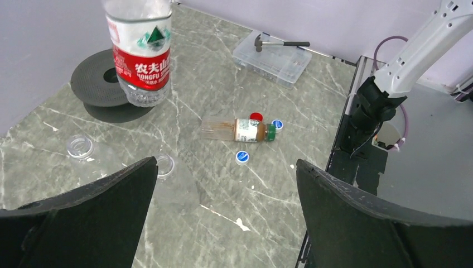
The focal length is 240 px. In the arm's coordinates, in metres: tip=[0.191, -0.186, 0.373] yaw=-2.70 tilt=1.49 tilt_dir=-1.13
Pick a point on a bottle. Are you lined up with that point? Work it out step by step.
Bottle: pixel (138, 18)
Going straight down, the gripper lands at: (223, 254)
Error right in the image: about -0.088 m
Error up in the image: about 0.148 m
Image right, in the arm's axes = (cos(yaw), sin(yaw)) = (cos(-2.70), sin(-2.70)) = (-0.904, -0.427)
Image up, in the arm's axes = (-sin(yaw), cos(yaw)) = (0.427, -0.904)
Move = error right * image right + error up * image up = -0.088 * (-0.904, -0.427) + 0.148 * (0.427, -0.904) = (0.143, -0.096) m
Goal = tip + move = (0.191, -0.186) + (0.143, -0.096) = (0.334, -0.282) m
Length of the move = sqrt(0.143^2 + (-0.096)^2) = 0.172 m
Lined up (within 0.02 m)? 0.172 >= 0.02, so no
